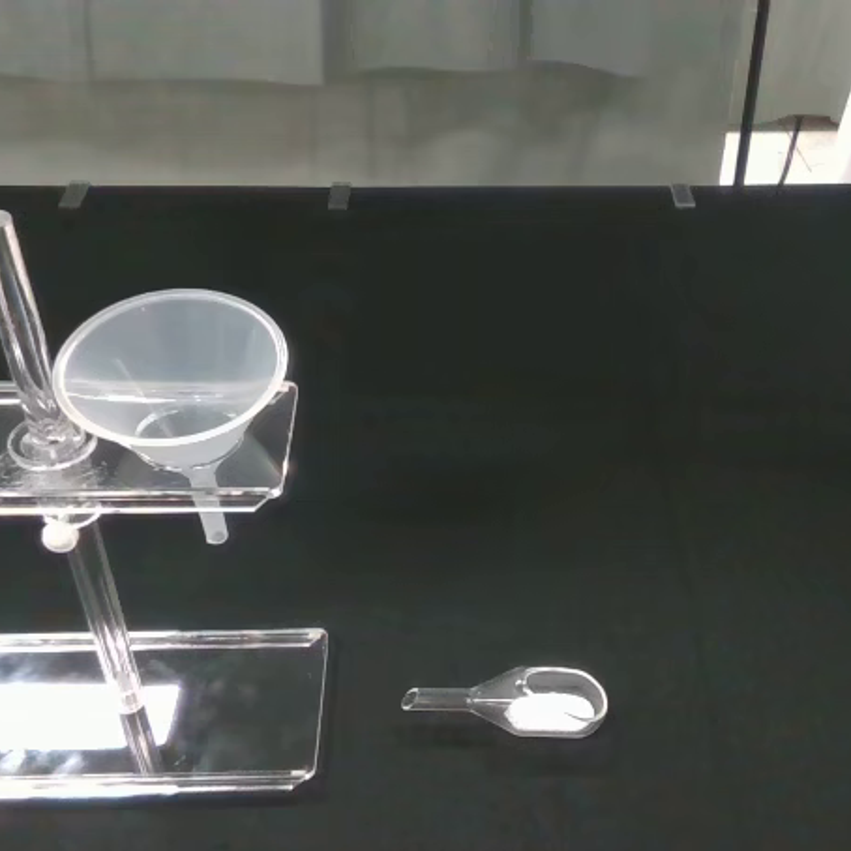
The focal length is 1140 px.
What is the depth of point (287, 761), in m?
0.576
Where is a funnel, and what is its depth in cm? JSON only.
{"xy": [175, 383], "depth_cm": 49.0}
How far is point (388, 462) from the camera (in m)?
0.753
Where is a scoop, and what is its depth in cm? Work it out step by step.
Location: (527, 707)
Opposite edges: (403, 702), (606, 702)
Apparent span = 606 - 403 = 203 px
Actual span ~ 10.6 cm
Distance = focal length * actual span / apparent span = 1140 * 10.6 / 203 = 59.5 cm
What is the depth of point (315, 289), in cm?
91.0
